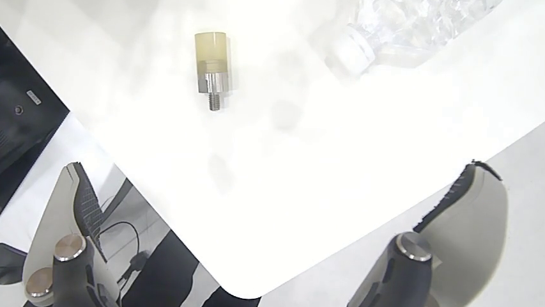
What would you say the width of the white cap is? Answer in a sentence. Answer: In reality, the white cap is 0.032m wide.
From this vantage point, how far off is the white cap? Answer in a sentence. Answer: The white cap appears at a camera distance of 0.206m.
